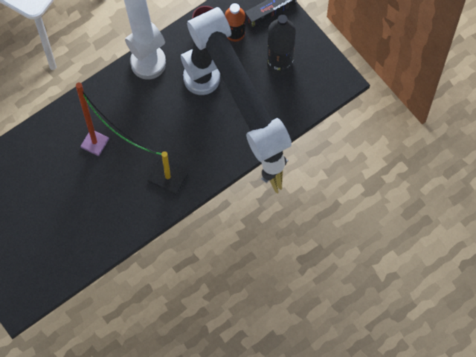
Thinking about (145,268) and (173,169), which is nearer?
(173,169)

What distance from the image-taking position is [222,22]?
3.710 m

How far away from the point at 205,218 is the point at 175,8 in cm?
93.3

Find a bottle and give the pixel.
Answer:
(236,22)

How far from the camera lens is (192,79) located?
161.64 inches

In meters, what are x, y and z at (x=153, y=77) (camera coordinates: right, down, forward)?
(-0.283, -0.337, 4.213)

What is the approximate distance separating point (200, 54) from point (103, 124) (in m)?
0.463

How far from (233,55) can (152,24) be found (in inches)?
18.40

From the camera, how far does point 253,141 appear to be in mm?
3615

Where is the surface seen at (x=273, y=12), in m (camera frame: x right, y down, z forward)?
(0.120, -0.566, 4.283)

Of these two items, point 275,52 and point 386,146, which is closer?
point 275,52

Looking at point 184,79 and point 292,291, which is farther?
point 292,291

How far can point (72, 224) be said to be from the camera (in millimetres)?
4034

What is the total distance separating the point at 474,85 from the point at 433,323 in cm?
100.9

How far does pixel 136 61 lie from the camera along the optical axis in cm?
420.8

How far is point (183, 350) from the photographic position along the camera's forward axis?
468.4 centimetres

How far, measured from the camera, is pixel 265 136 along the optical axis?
361.8cm

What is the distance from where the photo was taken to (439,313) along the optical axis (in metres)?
4.733
